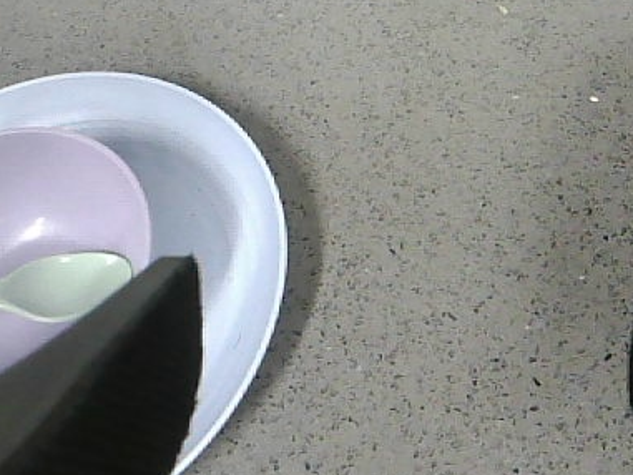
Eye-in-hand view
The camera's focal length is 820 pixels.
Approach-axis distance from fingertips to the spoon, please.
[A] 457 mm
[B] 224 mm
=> B
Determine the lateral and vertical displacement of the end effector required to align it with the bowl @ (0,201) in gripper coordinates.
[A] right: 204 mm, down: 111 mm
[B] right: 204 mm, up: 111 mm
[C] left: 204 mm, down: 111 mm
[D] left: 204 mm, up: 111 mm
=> C
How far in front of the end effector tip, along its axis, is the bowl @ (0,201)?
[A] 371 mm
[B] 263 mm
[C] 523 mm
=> B
